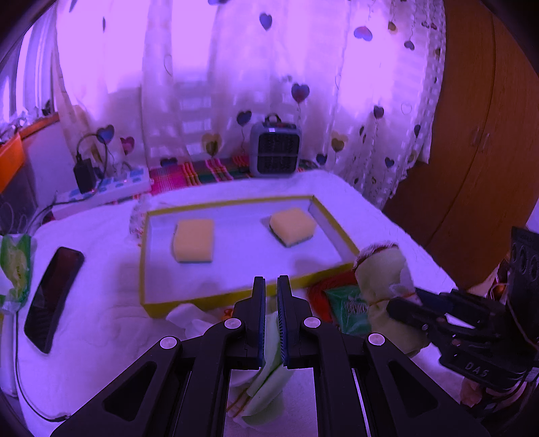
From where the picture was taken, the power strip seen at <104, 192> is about 32.5 cm away.
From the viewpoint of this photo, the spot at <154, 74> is 28.1 cm away.
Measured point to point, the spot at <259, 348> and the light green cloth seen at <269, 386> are 9.7 cm apart.
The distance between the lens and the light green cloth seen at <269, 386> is 12.7 cm.
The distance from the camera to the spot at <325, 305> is 22.8 cm.
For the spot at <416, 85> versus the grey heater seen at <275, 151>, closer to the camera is the grey heater seen at <275, 151>.
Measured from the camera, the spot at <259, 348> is 6.9 cm away.
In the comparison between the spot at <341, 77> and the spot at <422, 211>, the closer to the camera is the spot at <341, 77>.
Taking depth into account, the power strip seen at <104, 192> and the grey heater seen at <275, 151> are 37.9 cm apart.
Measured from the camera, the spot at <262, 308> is 9.4 cm away.
